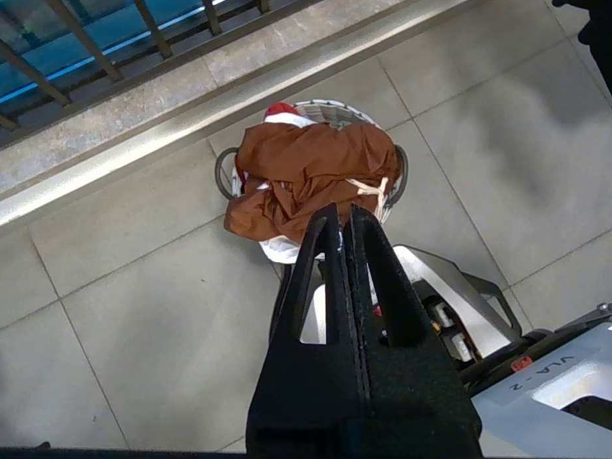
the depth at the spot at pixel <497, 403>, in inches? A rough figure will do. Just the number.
14
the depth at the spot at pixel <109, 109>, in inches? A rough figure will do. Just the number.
42
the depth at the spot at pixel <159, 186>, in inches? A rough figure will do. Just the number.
52
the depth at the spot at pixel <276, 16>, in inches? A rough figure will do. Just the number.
43
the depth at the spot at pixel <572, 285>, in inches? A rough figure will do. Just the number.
53
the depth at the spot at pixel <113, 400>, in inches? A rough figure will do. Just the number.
50
